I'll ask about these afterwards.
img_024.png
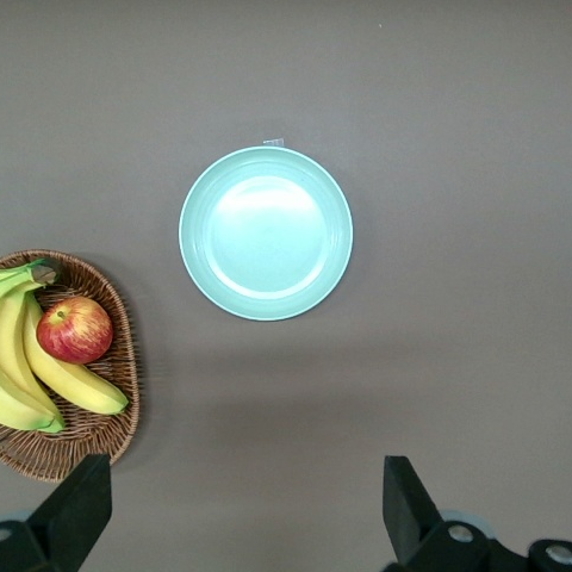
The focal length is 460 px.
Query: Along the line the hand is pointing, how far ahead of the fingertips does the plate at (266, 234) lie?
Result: roughly 15 in
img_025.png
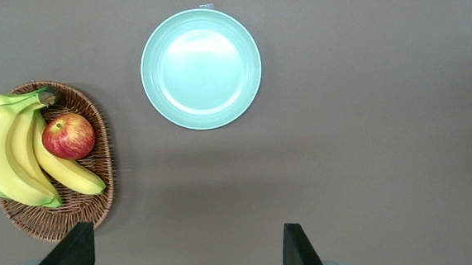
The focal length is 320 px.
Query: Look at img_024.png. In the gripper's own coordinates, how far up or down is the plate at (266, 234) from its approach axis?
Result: 4 in up
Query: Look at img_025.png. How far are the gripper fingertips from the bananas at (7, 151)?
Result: roughly 16 in
